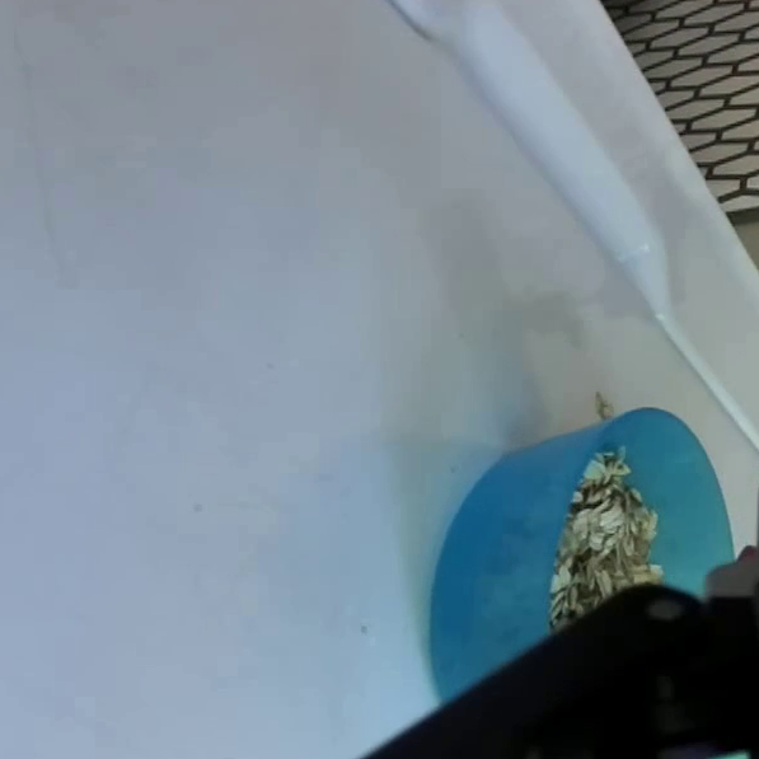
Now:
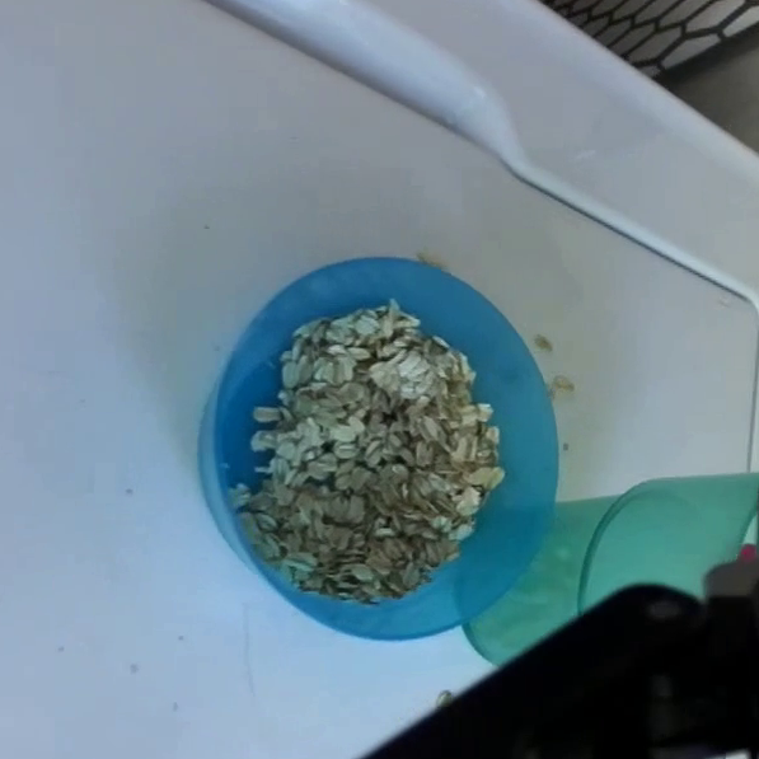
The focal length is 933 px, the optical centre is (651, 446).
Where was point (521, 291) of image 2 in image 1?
hidden
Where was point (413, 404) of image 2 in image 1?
[595, 556]
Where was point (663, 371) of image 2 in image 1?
hidden
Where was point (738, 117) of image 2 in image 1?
hidden
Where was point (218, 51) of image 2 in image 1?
[490, 150]
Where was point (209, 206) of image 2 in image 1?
[464, 310]
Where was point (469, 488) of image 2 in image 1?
hidden
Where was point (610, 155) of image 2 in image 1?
[719, 322]
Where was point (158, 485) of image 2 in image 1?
[384, 621]
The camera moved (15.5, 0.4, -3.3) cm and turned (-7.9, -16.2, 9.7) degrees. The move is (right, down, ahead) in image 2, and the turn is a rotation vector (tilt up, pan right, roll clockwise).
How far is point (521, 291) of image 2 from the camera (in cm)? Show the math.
Match in image 1: hidden, so can't triangulate
Depth by eye ~ 38.9 cm
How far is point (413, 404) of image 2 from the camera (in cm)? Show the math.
Match in image 1: (595, 556)
Lens distortion: small
With the camera's turn undone = (595, 556) rotated by (7.9, 16.2, -9.7) degrees = (870, 413)
Parallax in x = 870 - 413 = 457 px
Pixels from centre = 870 - 651 = 219 px
Depth = (focal length * move right - pixels from centre * move ahead) / parallax = (933 * 15.5 - 219 * (-3.3)) / 457 = (14461.5 - (-722.7)) / 457 = 15184.2 / 457 = 33.2 cm
